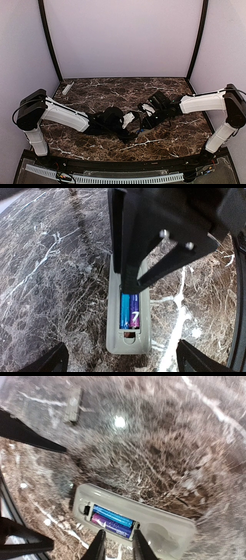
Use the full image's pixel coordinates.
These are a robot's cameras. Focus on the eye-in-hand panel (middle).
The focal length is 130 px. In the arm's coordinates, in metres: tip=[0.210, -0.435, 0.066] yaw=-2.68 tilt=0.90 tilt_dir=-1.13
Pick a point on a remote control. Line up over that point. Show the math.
Remote control: at (112, 335)
Spot straight below the gripper: (121, 348)
Offset right in the image ≈ -0.009 m
Offset up in the image ≈ 0.014 m
Image right, in the arm's axes = (cos(yaw), sin(yaw)) = (cos(-2.68), sin(-2.68)) = (-0.895, -0.445)
Image up, in the arm's axes = (-sin(yaw), cos(yaw)) = (0.445, -0.895)
Move = offset right × image right + offset up × image up = -0.009 × (-0.895, -0.445) + 0.014 × (0.445, -0.895) = (0.014, -0.009) m
Target = tip + move = (0.210, -0.435) + (0.014, -0.009) = (0.224, -0.444) m
Length of the move = √(0.014² + (-0.009)²) = 0.017 m
Lined up to begin with (within 0.02 m)? 0.017 < 0.02, so yes
